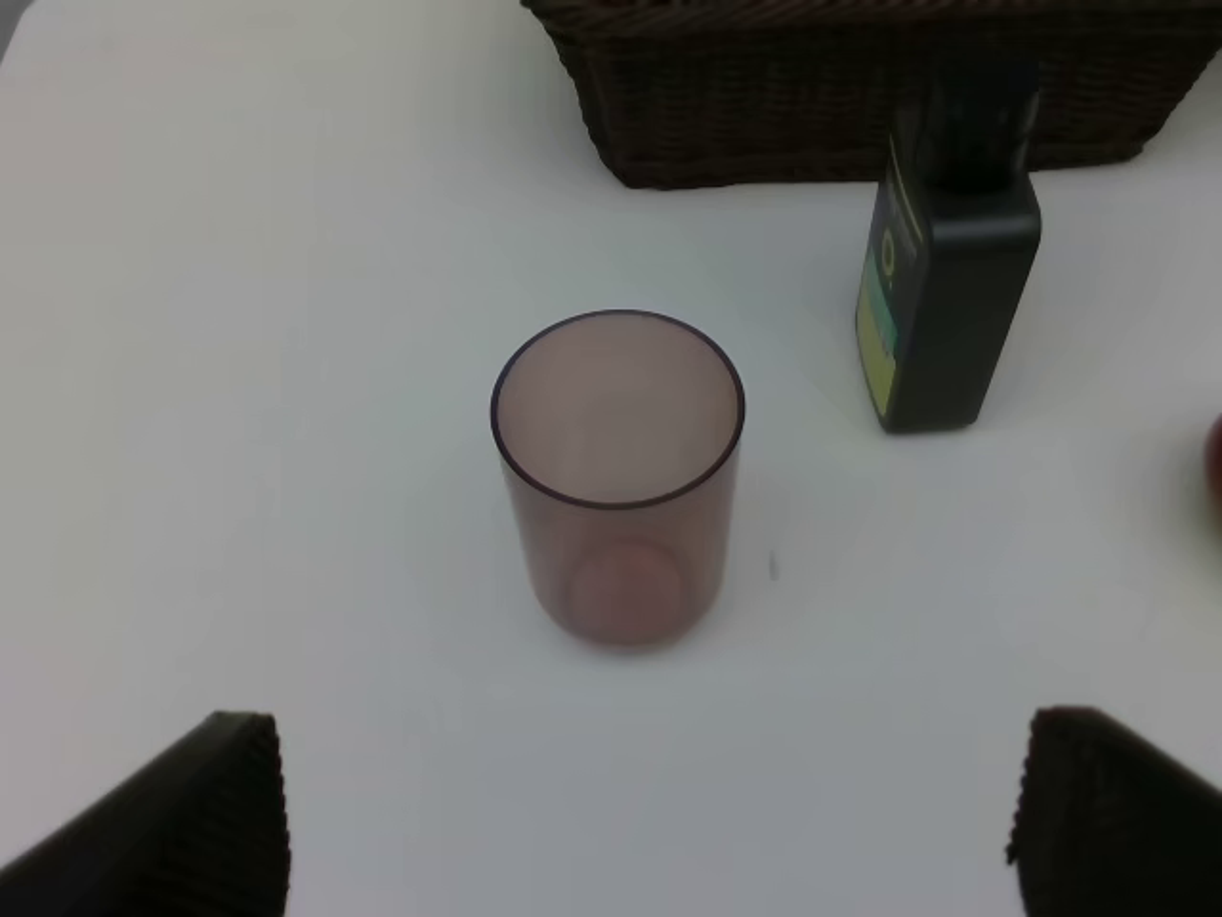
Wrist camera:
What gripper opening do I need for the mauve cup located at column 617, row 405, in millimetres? 64 millimetres
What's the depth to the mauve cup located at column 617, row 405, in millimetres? 362 millimetres
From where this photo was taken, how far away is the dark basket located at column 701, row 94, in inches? 19 inches
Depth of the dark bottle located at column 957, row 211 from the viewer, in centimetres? 36 centimetres
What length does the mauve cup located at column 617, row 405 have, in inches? 4 inches
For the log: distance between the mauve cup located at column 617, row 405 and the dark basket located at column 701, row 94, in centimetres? 17 centimetres
